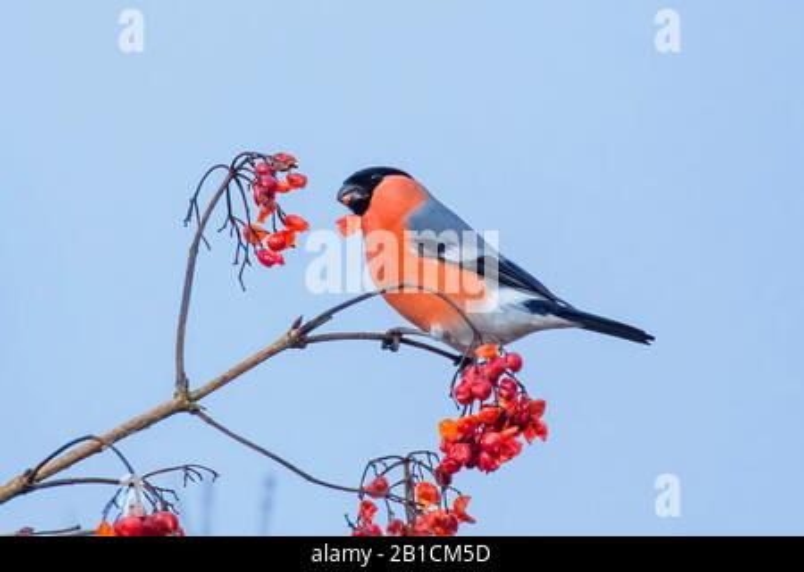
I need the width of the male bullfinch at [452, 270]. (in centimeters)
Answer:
5.6 centimeters.
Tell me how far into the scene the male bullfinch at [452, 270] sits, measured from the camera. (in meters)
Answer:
0.970 meters.
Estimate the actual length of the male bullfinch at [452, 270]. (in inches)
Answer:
7.0 inches.
